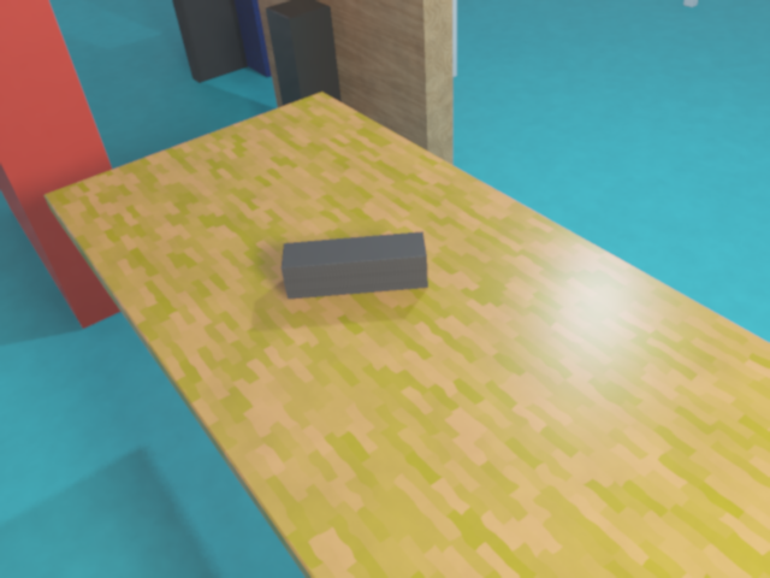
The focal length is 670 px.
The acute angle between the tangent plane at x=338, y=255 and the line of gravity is 90°.
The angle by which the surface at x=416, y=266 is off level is 90°.
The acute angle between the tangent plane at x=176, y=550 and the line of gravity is 90°.
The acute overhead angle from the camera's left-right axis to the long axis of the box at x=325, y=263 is 3°.
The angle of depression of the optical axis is 40°.
